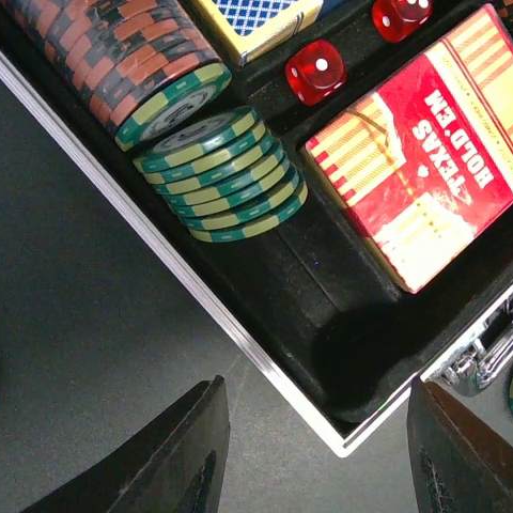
**Question:** Right or left: which direction should I push the red deck at 437,139 to close its gap with the photo's centre line?
**Answer:** left

**Question:** Which of the image's two halves, left or right, should you print if you want the red deck at 437,139 in the print?
**Answer:** right

